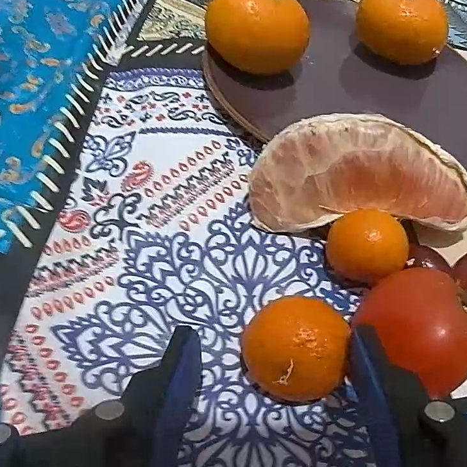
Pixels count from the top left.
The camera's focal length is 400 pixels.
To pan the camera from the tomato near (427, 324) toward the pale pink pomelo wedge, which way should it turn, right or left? left
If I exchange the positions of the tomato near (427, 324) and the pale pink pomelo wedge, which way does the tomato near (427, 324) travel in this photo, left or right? left
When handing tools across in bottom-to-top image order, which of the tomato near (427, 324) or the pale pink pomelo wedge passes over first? the tomato
